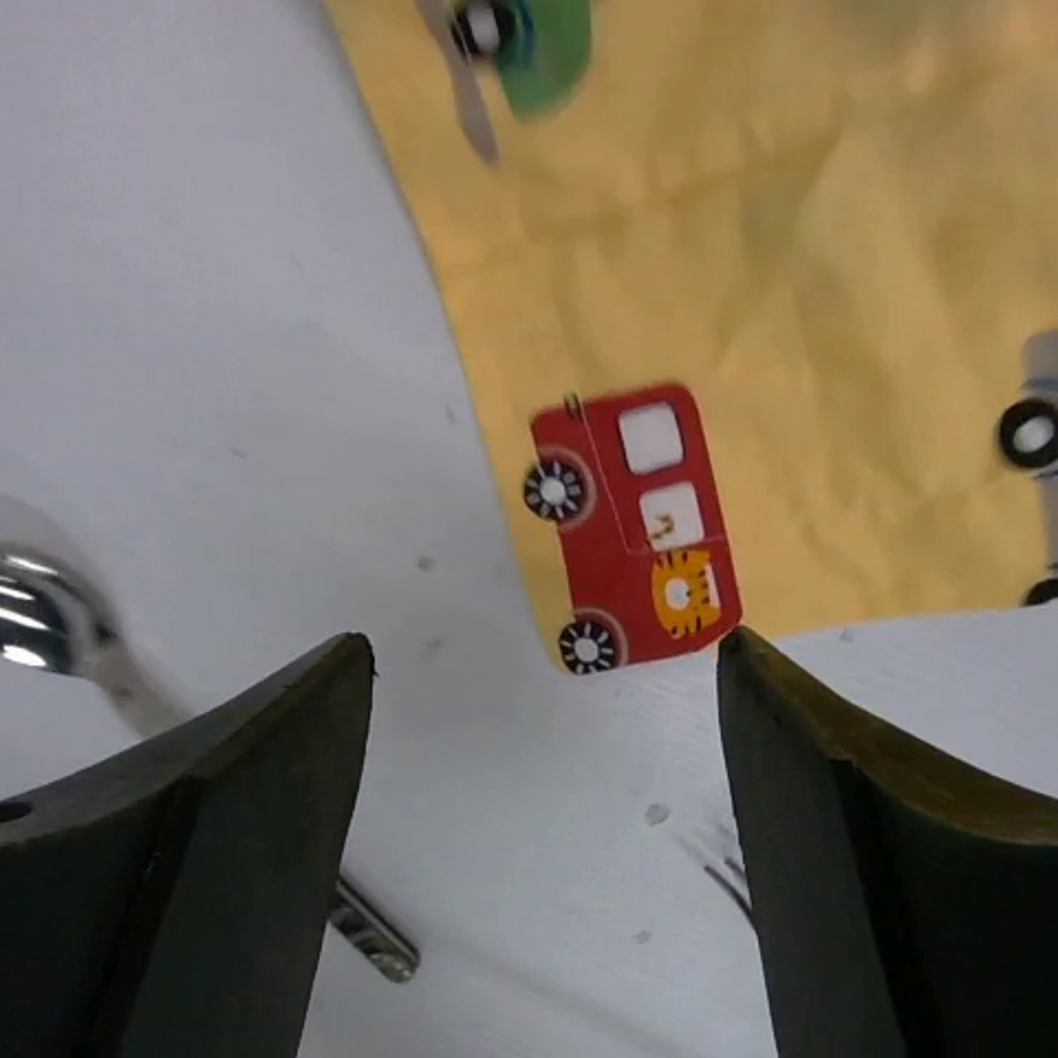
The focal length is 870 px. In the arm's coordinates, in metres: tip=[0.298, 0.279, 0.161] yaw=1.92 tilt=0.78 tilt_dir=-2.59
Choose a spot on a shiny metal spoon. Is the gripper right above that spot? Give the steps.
Shiny metal spoon: pixel (23, 605)
Going straight down, the gripper lands at: (633, 554)
Offset right in the picture ≈ -0.205 m
Offset up in the picture ≈ -0.018 m
Picture right, in the arm's axes = (cos(yaw), sin(yaw)) = (cos(1.92), sin(1.92)) = (-0.342, 0.940)
Picture up, in the arm's axes = (-sin(yaw), cos(yaw)) = (-0.940, -0.342)
Move = offset right × picture right + offset up × picture up = -0.205 × (-0.342, 0.940) + (-0.018) × (-0.940, -0.342) = (0.087, -0.187) m
Goal = tip + move = (0.298, 0.279) + (0.087, -0.187) = (0.385, 0.092) m
Distance to move = √(0.087² + (-0.187)²) = 0.206 m
Lined up (within 0.02 m)? 0.206 ≥ 0.02, so no
